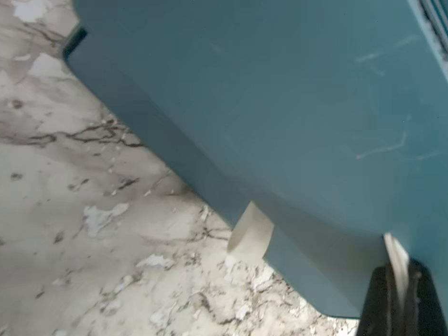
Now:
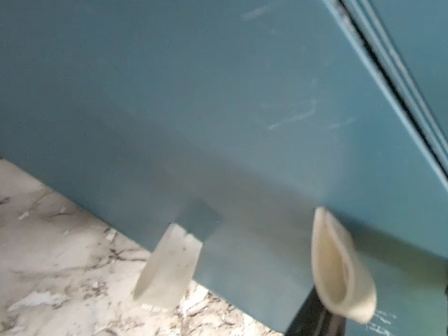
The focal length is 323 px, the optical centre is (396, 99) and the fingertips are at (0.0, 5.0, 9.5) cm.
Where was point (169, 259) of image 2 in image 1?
[254, 223]
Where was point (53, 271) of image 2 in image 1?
[165, 240]
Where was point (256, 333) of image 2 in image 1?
[309, 316]
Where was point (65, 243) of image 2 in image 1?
[173, 218]
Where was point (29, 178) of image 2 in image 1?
[155, 162]
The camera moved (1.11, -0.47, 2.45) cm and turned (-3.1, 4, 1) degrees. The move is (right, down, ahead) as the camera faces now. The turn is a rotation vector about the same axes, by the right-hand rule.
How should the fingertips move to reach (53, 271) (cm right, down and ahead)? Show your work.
Match in image 1: (165, 240)
Lens distortion: small
With the camera's turn undone = (165, 240) rotated by (3.1, -4, -1) degrees = (137, 231)
Shift in x = 137 − 53 = 84 px
Pixels from centre = 137 − 396 = -259 px
Depth = (focal length × move right − pixels from centre × move ahead) ÷ shift = (323 × 1.11 − (-259) × 2.45) ÷ 84 = (358.53 − (-634.55)) ÷ 84 = 993.08 ÷ 84 = 11.8 cm
Right of the camera ≈ -12.6 cm
Down from the camera ≈ 5.9 cm
From the fingertips = (right, down, depth) − fingertips = (-12.6, 5.9, 11.8) − (0.0, 5.0, 9.5) = (-12.6, 0.9, 2.3) cm
If I closed now, would that point be between the fingertips? no
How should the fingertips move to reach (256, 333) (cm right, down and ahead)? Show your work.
Match in image 1: (309, 316)
Lens distortion: small
With the camera's turn undone = (309, 316) rotated by (3.1, -4, -1) degrees = (291, 297)
Shift in y = 297 − 333 = -36 px
Pixels from centre = 297 − 99 = 198 px
Depth = (focal length × move down − pixels from centre × move ahead) ÷ shift = (323 × (-0.47) − 198 × 2.45) ÷ (-36) = (-151.81 − 485.1) ÷ (-36) = -636.91 ÷ (-36) = 17.7 cm
Right of the camera ≈ -7.7 cm
Down from the camera ≈ 12.1 cm
From the fingertips = (right, down, depth) − fingertips = (-7.7, 12.1, 17.7) − (0.0, 5.0, 9.5) = (-7.7, 7.1, 8.2) cm
If I closed now, would that point be between the fingertips? no
